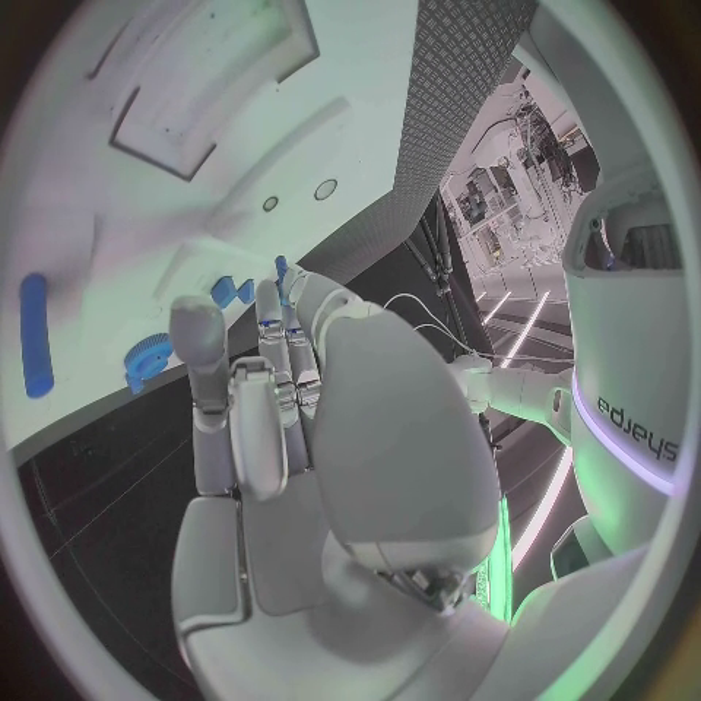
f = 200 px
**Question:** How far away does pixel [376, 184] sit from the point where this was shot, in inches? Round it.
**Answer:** Approximately 8 inches.

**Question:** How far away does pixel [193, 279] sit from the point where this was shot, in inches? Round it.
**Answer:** Approximately 5 inches.

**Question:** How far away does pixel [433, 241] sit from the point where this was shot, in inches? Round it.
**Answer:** Approximately 26 inches.

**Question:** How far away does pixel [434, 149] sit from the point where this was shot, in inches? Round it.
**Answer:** Approximately 7 inches.

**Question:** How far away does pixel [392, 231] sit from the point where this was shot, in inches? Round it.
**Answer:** Approximately 16 inches.

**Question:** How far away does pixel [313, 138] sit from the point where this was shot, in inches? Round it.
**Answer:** Approximately 4 inches.

